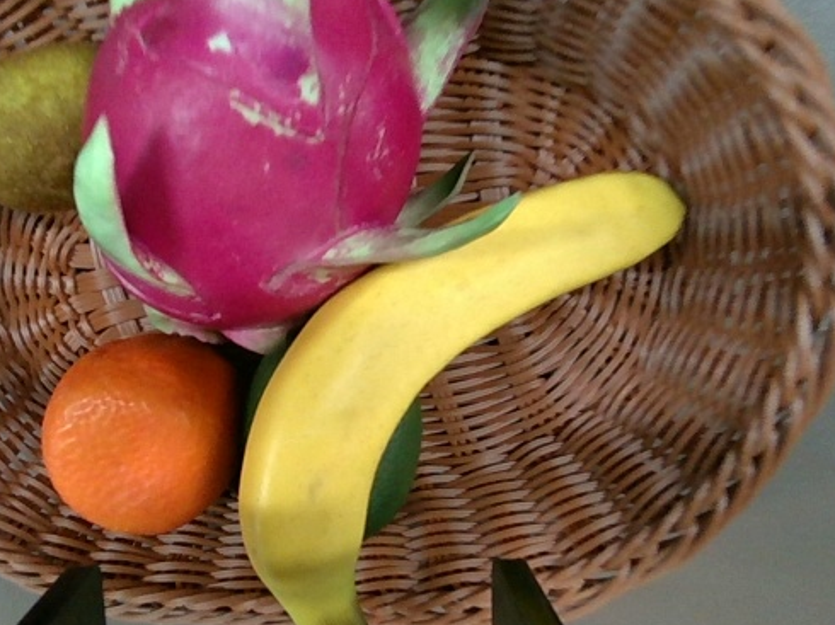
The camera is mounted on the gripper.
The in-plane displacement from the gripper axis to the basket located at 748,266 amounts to 5.4 inches to the right and 3.0 inches up.
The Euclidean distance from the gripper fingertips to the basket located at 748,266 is 6.5 inches.
